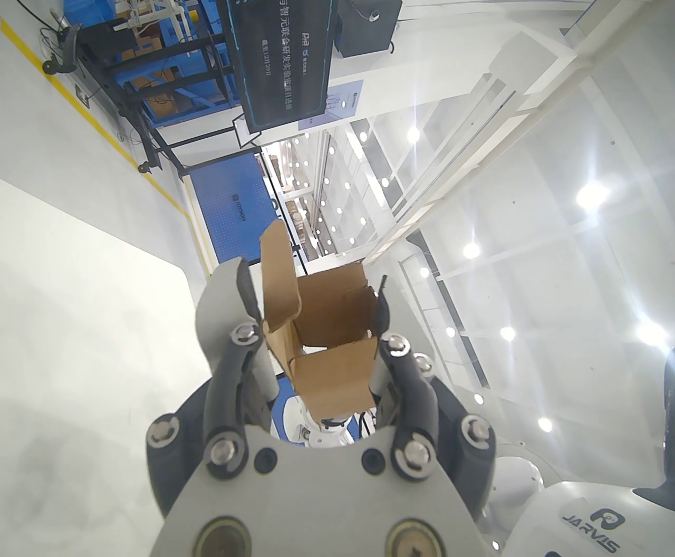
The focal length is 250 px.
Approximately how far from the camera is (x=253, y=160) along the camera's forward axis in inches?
129.26

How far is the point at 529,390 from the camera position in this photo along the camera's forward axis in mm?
4252

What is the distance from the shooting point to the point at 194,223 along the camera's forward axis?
308.6cm

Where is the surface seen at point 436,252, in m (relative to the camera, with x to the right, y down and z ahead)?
(2.582, -0.684, 5.663)

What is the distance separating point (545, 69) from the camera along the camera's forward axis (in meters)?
2.877

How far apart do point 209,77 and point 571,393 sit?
6033 mm

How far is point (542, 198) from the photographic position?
3.610 m

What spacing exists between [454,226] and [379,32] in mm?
3592

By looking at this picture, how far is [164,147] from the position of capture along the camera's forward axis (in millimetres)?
2549

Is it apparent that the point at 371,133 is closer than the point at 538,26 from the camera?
No

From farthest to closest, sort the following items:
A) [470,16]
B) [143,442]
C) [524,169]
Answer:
[524,169] → [470,16] → [143,442]

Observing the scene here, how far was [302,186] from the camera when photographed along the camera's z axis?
6.528 meters

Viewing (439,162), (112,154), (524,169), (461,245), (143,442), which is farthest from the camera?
(461,245)

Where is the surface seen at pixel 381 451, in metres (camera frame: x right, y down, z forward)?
(0.014, 0.041, 0.060)

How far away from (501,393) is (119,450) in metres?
6.204

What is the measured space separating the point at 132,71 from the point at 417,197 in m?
4.635

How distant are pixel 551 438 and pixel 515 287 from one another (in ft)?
8.654

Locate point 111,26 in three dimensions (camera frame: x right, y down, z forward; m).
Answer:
(-1.265, -1.537, 1.311)

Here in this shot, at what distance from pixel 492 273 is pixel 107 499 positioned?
18.005 feet

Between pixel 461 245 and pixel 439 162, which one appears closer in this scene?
pixel 439 162

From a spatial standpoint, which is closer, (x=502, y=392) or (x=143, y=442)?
(x=143, y=442)

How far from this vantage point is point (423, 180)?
15.623 feet

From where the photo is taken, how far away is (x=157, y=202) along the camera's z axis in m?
2.198
